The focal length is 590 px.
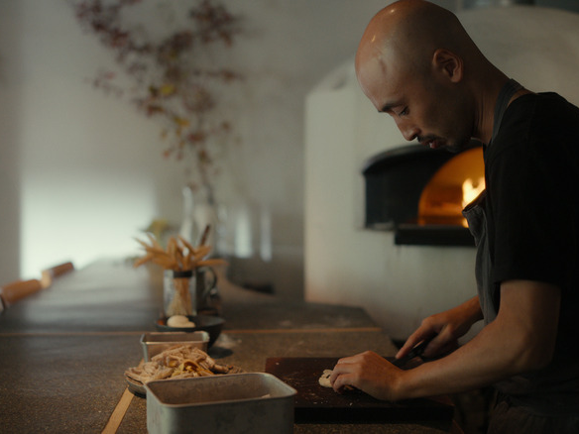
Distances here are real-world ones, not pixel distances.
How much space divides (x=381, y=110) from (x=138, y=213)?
129 inches

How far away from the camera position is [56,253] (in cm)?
405

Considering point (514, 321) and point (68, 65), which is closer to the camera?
point (514, 321)

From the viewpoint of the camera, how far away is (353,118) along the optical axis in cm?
280

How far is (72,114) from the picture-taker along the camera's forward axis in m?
4.01

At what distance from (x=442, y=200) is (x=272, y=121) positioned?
5.23 ft

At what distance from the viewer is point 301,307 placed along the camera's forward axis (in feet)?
7.28

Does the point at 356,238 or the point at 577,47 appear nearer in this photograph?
the point at 577,47

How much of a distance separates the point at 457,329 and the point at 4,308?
173 centimetres

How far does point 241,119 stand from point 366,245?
1.64 meters

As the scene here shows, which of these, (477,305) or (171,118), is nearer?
(477,305)

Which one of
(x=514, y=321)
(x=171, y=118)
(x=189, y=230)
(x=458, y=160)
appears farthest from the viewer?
(x=171, y=118)

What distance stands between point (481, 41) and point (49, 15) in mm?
2956

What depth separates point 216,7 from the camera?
4.00 metres

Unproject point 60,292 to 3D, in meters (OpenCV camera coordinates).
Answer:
(-1.00, 0.33, 2.59)

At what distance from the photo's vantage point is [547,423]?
3.10 ft

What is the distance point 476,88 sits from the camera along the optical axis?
0.95 metres

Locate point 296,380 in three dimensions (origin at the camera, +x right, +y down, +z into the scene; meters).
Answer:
(0.01, 0.32, 1.14)

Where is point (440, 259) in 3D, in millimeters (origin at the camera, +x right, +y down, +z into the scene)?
(630, 175, 2431)

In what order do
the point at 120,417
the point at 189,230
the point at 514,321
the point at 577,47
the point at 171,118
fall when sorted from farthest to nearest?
the point at 171,118 → the point at 189,230 → the point at 577,47 → the point at 120,417 → the point at 514,321

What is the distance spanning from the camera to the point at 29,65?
3990 mm

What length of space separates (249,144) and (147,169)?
720 mm

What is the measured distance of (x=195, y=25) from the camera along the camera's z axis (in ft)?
13.1
